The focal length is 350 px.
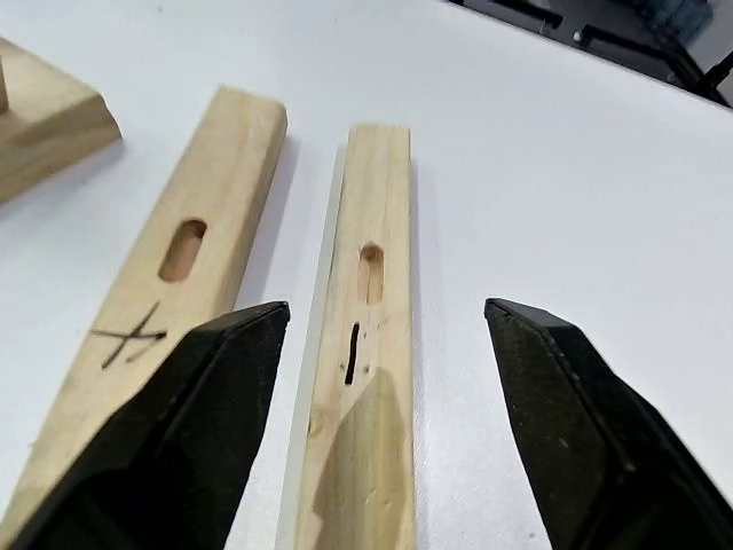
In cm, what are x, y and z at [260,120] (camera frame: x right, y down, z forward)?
(-6.1, -8.8, 18.0)

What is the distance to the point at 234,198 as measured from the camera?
156 mm

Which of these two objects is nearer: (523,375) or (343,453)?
(523,375)

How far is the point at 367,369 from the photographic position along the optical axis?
13.1 cm

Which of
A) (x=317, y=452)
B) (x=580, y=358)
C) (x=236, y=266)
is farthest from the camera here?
(x=236, y=266)

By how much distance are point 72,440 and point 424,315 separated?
137 millimetres

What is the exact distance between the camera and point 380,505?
108 mm

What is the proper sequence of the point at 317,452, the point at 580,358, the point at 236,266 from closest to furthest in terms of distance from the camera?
the point at 580,358, the point at 317,452, the point at 236,266

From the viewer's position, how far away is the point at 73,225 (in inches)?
6.00

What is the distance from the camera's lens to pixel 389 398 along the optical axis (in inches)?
4.97

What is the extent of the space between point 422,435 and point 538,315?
0.293 feet

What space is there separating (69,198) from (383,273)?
0.15m

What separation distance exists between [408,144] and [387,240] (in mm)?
69

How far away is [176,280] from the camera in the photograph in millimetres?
139

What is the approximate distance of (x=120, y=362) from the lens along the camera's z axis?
11.6 centimetres

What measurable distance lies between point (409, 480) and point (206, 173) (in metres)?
0.15

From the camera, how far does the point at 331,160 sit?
209 millimetres

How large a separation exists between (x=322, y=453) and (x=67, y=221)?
0.490 ft

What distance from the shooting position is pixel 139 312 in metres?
0.13

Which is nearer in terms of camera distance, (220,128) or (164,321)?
(164,321)

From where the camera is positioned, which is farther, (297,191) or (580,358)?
(297,191)

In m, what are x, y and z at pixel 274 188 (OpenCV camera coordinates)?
(-0.057, -0.057, 0.190)

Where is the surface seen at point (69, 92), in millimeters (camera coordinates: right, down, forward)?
(-137, -88, 152)
